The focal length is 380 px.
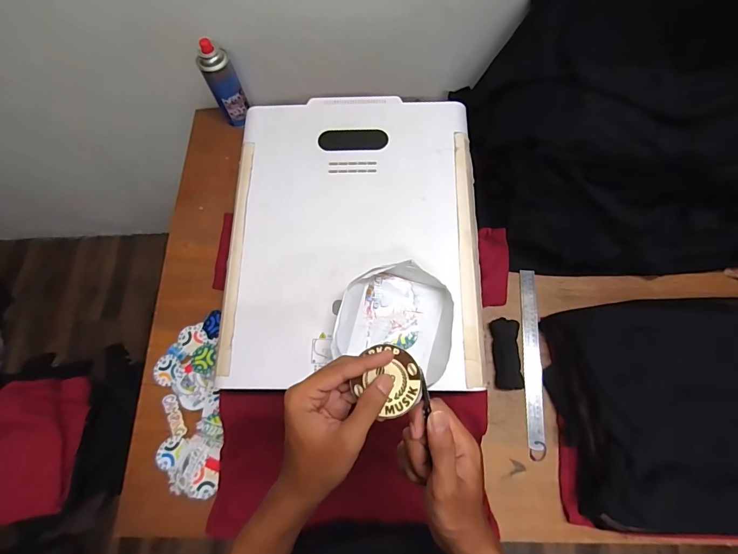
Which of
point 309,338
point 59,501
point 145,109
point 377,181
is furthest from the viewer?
point 145,109

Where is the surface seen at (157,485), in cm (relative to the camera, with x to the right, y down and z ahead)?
(-37.8, 37.3, 68.0)

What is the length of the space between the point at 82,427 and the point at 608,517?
3.240ft

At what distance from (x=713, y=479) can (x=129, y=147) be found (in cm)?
200.6

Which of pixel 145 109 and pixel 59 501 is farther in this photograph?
pixel 145 109

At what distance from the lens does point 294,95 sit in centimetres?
83.8

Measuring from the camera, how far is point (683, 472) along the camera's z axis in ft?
1.981

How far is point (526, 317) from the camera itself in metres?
0.734

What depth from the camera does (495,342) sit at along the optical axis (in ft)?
2.350

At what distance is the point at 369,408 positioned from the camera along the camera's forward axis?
0.319 metres

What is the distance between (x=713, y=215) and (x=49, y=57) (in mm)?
1762

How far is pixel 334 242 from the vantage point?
24.23 inches

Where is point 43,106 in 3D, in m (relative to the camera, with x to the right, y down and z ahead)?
(-1.064, -0.557, 1.245)

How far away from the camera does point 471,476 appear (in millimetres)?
332

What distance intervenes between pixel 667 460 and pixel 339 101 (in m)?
0.812

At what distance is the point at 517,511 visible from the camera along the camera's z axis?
2.086 ft

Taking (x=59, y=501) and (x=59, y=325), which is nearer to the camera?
(x=59, y=501)

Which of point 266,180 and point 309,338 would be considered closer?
point 309,338

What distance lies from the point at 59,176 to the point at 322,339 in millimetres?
1564

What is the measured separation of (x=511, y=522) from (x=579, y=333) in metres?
0.334

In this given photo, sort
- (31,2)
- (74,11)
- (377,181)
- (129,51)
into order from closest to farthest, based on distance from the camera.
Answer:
1. (377,181)
2. (31,2)
3. (74,11)
4. (129,51)

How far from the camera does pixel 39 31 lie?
1.131m

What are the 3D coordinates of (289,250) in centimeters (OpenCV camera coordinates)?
(-12.8, -4.3, 61.4)
